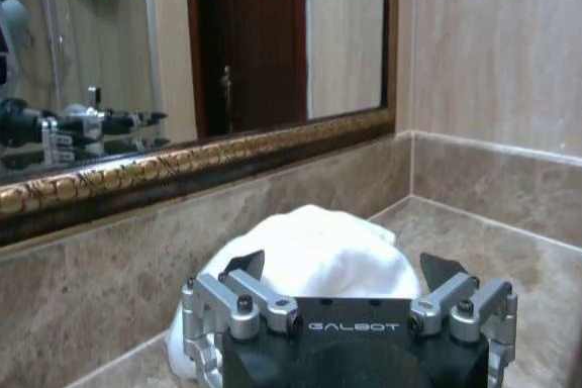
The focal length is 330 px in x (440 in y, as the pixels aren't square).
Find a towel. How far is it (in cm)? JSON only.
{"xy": [320, 252], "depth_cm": 38.1}
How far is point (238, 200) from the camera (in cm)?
47.5
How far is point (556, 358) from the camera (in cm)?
38.8
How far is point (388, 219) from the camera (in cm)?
70.4
